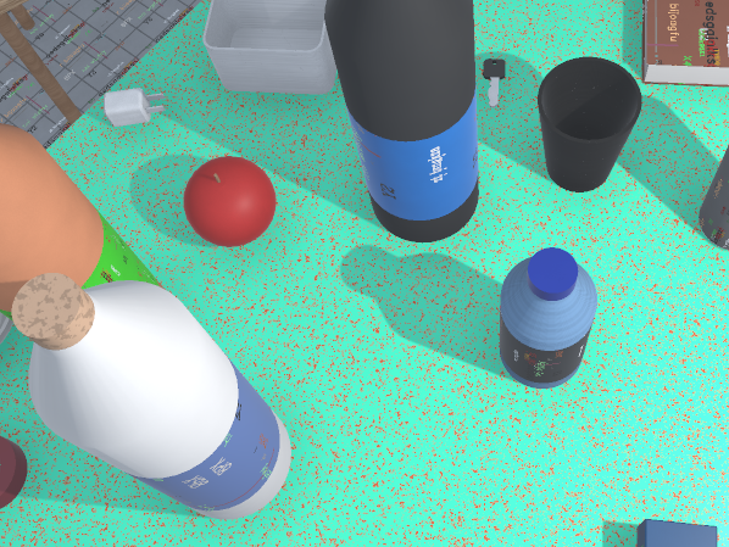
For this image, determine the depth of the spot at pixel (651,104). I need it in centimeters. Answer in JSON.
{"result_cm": 75.8}
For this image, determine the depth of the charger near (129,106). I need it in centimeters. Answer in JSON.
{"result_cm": 79.0}
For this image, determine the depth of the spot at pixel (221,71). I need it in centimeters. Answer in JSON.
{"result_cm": 78.9}
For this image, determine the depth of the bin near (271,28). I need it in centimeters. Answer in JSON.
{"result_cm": 83.3}
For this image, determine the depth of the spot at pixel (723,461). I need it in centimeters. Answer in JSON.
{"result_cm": 64.0}
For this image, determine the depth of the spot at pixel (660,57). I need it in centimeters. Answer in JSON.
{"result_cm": 74.1}
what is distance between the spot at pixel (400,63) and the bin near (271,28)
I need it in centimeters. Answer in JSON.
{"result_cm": 34.6}
